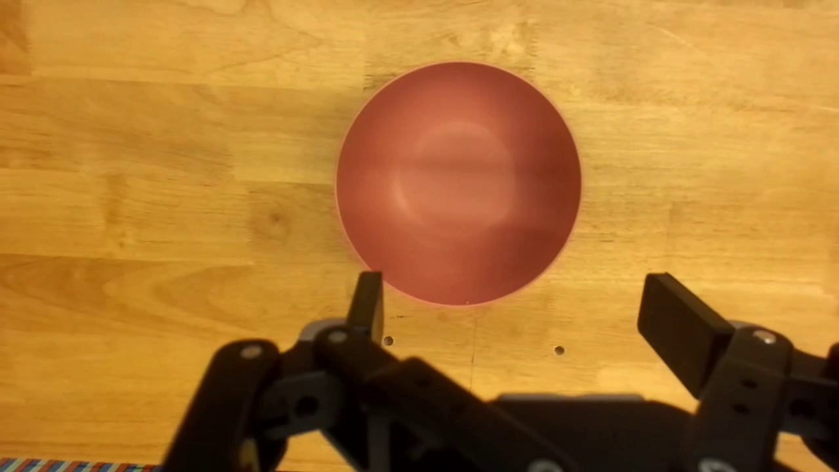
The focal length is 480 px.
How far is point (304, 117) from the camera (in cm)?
39.7
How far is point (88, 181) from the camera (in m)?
0.414
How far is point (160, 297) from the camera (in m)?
0.443
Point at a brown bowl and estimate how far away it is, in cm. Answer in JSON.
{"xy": [459, 183], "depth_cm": 40.3}
